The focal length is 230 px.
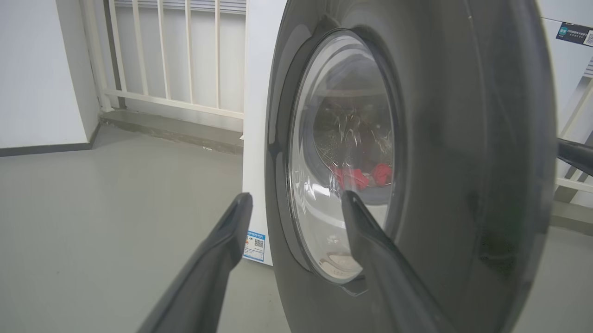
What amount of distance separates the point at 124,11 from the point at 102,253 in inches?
53.80

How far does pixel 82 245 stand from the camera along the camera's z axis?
0.697 m

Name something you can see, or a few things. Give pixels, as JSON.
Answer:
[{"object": "white railing", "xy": [164, 51]}]

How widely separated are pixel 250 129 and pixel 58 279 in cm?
68.8

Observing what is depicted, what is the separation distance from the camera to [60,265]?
0.622 meters

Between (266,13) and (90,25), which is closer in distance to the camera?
(266,13)

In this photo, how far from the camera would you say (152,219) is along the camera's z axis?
2.781 feet

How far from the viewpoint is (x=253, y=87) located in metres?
0.468

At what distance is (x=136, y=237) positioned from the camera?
0.759 meters

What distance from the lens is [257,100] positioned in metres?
0.474

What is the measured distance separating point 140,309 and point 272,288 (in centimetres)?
34.1

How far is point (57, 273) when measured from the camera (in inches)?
23.59

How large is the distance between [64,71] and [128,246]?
110.6cm

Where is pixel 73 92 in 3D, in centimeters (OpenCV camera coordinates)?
(-122.0, -47.1, 115.3)

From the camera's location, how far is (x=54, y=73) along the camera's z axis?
3.562 feet

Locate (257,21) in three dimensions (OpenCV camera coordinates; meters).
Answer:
(-0.077, -0.301, 0.418)

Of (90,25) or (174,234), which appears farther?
(90,25)

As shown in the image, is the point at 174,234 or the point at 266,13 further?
the point at 174,234
